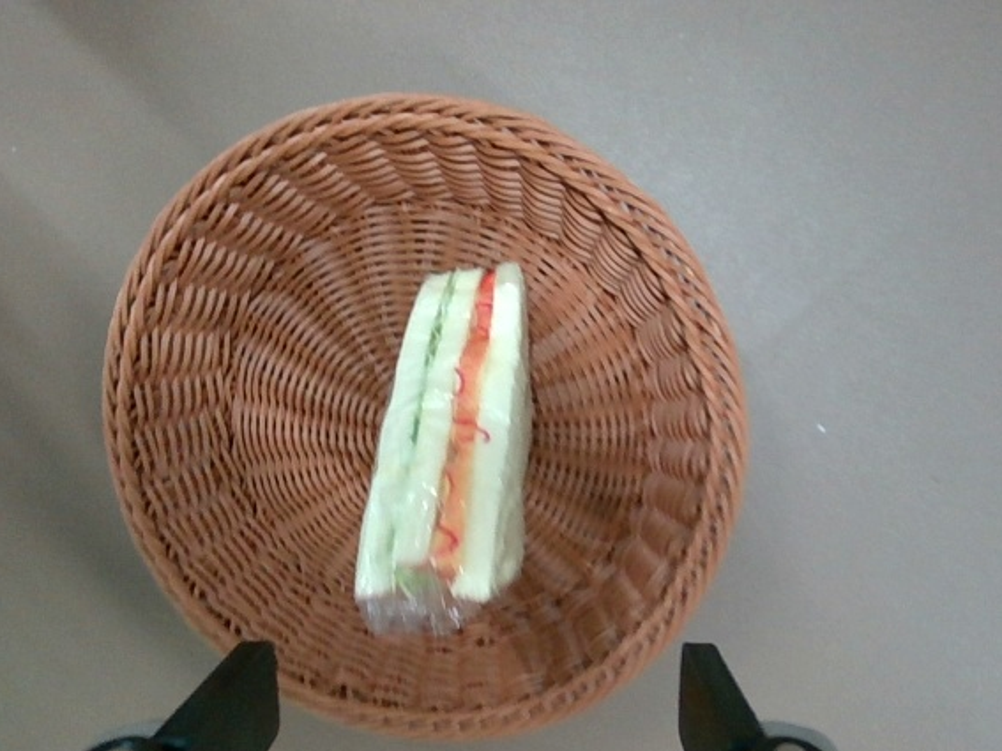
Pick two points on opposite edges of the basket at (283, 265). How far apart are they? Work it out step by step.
Actual span ≈ 29.0 cm
Edges: (151, 232), (699, 597)
Span in the image = √((699 − 151)² + (597 − 232)²) = 658 px
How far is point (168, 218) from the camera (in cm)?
29.7
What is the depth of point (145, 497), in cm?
33.1
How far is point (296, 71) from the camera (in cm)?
32.9
